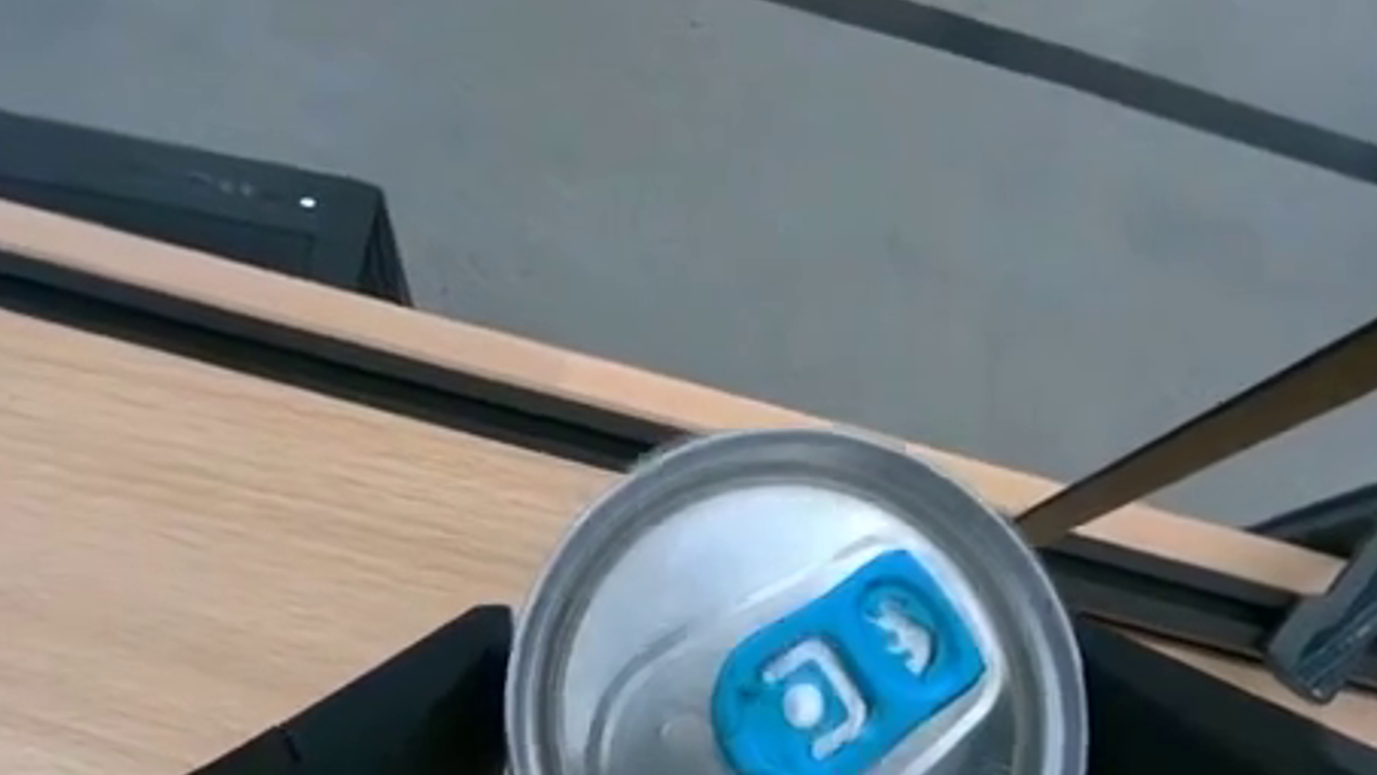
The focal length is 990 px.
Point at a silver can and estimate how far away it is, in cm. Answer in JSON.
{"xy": [797, 688], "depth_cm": 9.2}
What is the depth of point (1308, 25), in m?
1.59
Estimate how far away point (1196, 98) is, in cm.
148.1
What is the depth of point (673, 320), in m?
1.22
